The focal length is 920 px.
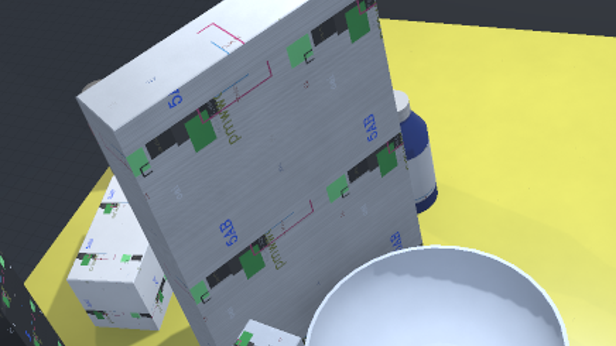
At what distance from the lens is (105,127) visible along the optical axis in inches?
22.15

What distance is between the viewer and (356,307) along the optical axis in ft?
2.528

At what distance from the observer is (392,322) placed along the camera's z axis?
777 mm

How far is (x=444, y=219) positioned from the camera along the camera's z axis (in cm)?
85.9

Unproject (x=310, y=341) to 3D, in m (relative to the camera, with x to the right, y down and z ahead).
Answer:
(0.001, 0.131, 0.726)

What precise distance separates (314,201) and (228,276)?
87 mm

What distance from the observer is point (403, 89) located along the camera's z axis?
0.994 m

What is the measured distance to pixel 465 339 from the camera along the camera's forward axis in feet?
2.498

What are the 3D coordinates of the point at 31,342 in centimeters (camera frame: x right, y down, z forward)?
(-22.3, 13.8, 73.1)

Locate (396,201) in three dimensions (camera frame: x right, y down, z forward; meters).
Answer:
(0.072, 0.023, 0.771)

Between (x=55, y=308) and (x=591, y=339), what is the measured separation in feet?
1.578

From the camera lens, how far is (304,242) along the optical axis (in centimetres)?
71.9

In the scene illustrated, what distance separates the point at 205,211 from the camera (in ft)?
2.078

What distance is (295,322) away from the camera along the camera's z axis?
2.504ft
